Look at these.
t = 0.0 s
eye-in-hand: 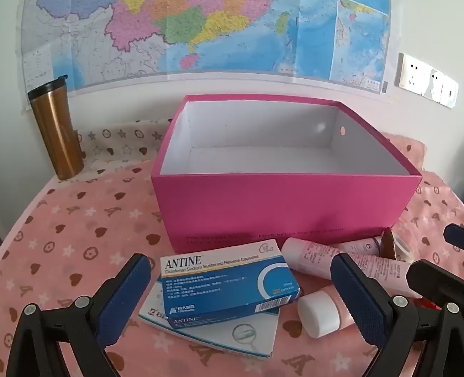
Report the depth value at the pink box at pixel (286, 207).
0.198 meters.
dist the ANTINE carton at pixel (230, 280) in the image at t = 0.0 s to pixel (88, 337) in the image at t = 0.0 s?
0.130 meters.
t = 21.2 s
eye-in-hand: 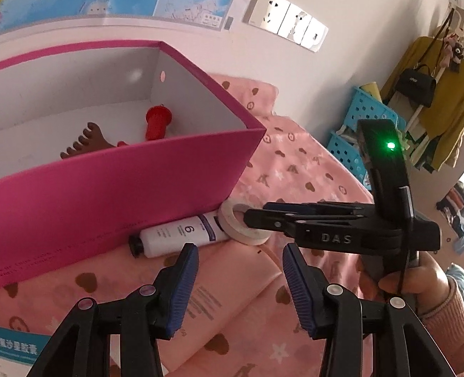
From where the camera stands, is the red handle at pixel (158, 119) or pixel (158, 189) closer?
Pixel (158, 189).
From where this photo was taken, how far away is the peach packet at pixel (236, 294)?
0.155 meters.
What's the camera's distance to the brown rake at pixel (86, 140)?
0.208 meters.
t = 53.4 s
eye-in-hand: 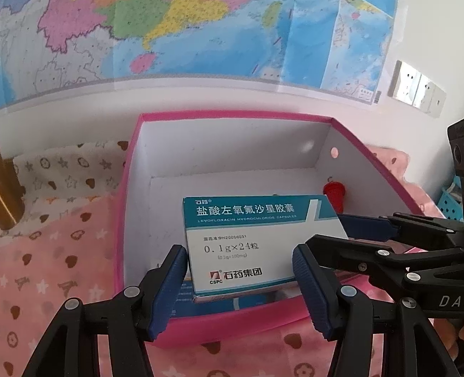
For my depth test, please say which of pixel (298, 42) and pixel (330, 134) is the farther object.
Pixel (330, 134).
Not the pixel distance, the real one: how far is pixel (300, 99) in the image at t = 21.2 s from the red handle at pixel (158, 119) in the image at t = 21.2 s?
0.477 meters.
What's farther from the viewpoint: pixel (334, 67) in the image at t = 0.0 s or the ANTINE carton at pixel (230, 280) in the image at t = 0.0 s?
Pixel (334, 67) in the image at t = 0.0 s.
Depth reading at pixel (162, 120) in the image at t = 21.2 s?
0.266 meters.
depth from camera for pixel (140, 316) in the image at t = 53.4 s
0.064 meters.
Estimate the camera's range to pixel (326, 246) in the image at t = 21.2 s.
0.144 meters.
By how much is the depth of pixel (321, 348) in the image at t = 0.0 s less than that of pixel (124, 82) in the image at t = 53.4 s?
0.114 meters.
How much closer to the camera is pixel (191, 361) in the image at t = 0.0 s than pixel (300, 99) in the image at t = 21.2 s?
0.454 meters.
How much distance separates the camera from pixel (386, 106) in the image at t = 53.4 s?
0.350 meters.
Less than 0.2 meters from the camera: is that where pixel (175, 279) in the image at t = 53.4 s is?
Yes.
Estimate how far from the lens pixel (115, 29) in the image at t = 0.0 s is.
0.306 meters.
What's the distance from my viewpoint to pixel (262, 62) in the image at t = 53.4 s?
0.277 meters.
